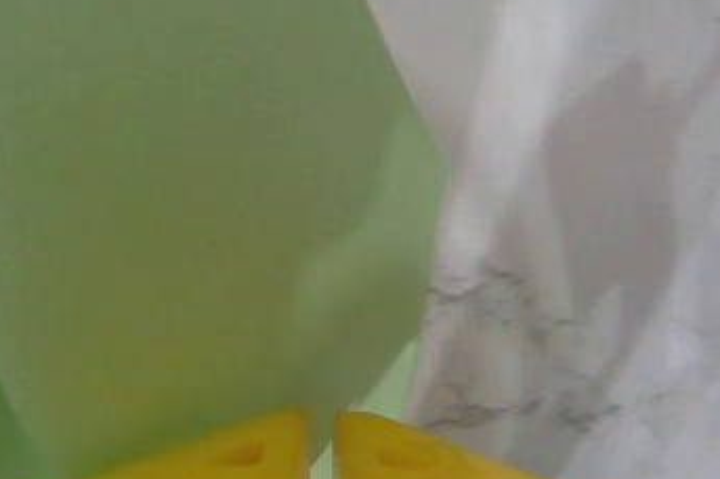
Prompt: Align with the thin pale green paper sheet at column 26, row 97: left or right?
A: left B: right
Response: A

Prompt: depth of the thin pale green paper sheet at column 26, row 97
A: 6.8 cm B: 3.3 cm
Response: A

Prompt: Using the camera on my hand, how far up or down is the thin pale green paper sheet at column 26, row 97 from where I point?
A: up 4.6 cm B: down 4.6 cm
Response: A

